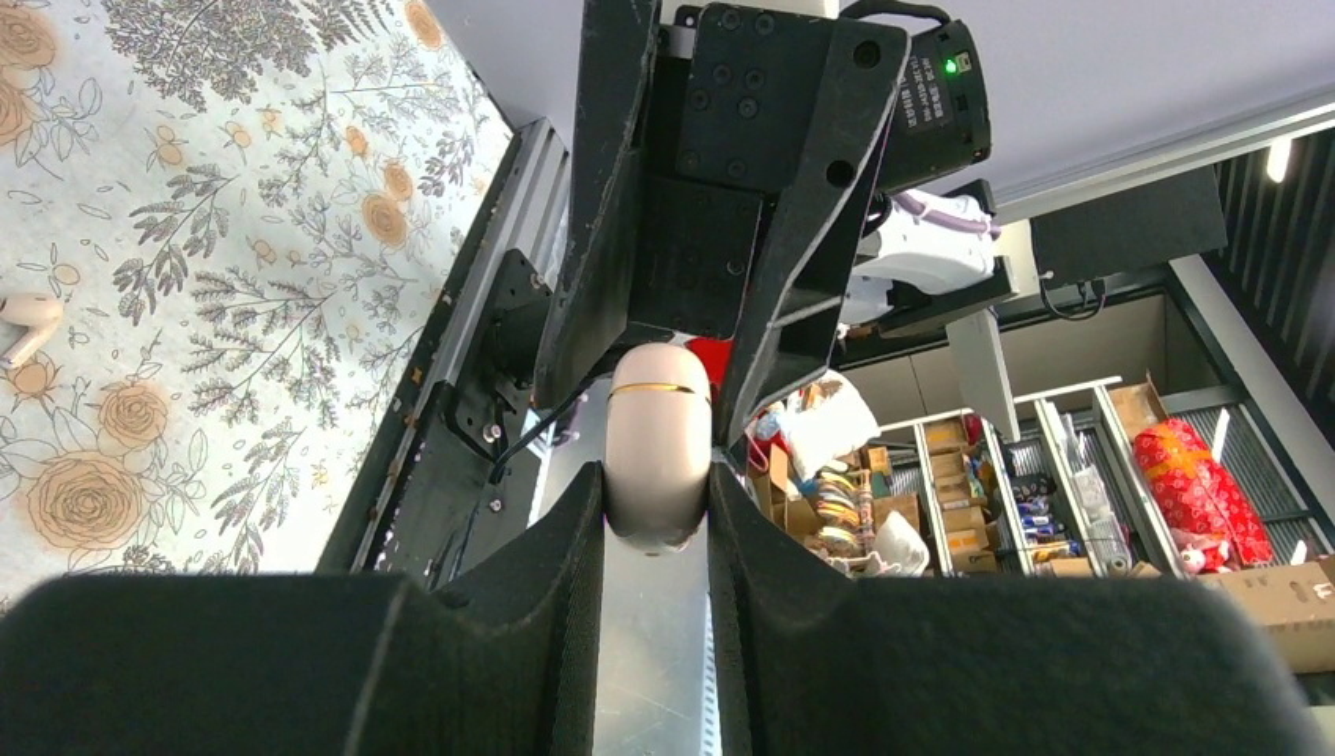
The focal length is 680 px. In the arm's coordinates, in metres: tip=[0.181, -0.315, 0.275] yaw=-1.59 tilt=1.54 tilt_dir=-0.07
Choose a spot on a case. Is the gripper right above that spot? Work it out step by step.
Case: pixel (658, 441)
Spot straight below the gripper: (30, 629)
Error right in the image ≈ -0.016 m (measured parallel to the ground, though from here the point appears right of the landing spot)
Error up in the image ≈ -0.003 m
Image right, in the arm's axes = (cos(yaw), sin(yaw)) = (cos(-1.59), sin(-1.59)) = (-0.019, -1.000)
Image up, in the arm's axes = (-sin(yaw), cos(yaw)) = (1.000, -0.019)
Move = error right × image right + error up × image up = -0.016 × (-0.019, -1.000) + (-0.003) × (1.000, -0.019) = (-0.003, 0.016) m
Goal = tip + move = (0.181, -0.315) + (-0.003, 0.016) = (0.178, -0.299) m
Distance to move = √((-0.003)² + 0.016²) = 0.016 m
Lined up (within 0.02 m)? 0.016 < 0.02, so yes
